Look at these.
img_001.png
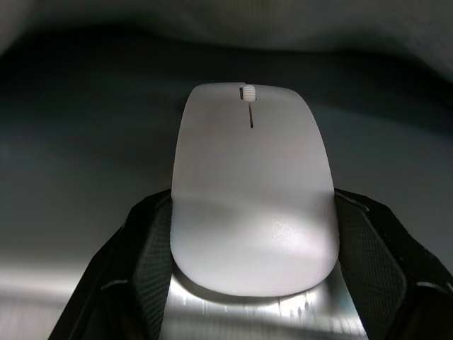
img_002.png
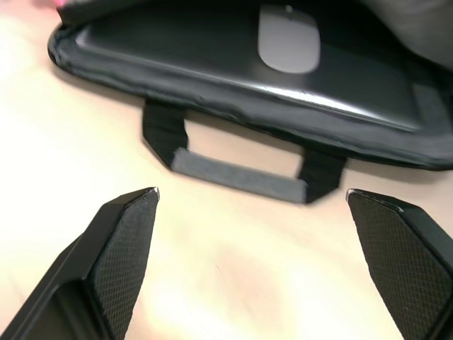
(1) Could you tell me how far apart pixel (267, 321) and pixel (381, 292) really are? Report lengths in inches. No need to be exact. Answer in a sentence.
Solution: The real-world distance between pixel (267, 321) and pixel (381, 292) is approximately 3 in.
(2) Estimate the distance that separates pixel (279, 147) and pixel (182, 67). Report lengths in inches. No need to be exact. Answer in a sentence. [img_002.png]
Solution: Pixel (182, 67) lies at a distance from pixel (279, 147) of about 4 in.
